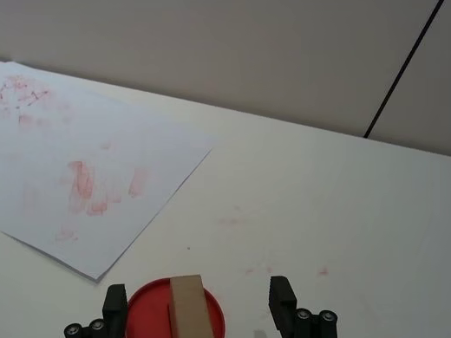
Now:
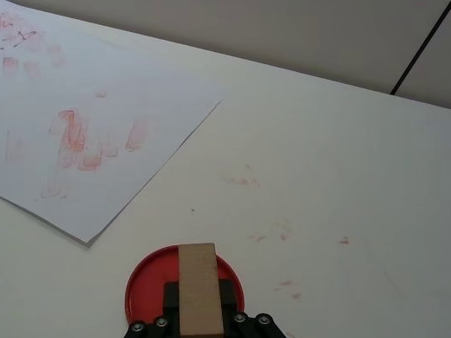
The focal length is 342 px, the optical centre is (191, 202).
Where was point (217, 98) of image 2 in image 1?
[208, 146]
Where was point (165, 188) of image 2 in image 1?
[164, 229]
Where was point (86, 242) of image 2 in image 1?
[95, 278]
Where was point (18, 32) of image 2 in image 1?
[32, 92]
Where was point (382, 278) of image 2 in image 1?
[358, 305]
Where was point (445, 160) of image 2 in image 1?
[413, 196]
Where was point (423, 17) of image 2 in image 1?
[385, 73]
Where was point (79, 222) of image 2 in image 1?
[89, 261]
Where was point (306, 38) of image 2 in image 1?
[286, 91]
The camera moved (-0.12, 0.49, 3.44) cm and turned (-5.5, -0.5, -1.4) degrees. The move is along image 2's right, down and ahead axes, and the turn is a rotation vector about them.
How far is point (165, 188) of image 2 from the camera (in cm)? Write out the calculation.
Match in image 1: (164, 229)
Lens distortion: small
Corrected for the turn = (164, 229) rotated by (5.5, 0.5, 1.4) degrees = (167, 195)
Parallax in y = 195 - 188 = 7 px, too small to triangulate
Depth ≈ 25.4 cm
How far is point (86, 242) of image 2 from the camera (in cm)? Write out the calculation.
Match in image 1: (95, 278)
Lens distortion: small
Corrected for the turn = (95, 278) rotated by (5.5, 0.5, 1.4) degrees = (98, 242)
Parallax in x = 98 - 86 = 12 px
Pixels from centre = 98 - 191 = -93 px
Depth = (focal length * move right - pixels from centre * move ahead) / parallax = (342 * (-0.12) - (-93) * 3.44) / 12 = (-41.04 - (-319.92)) / 12 = 278.88 / 12 = 23.2 cm
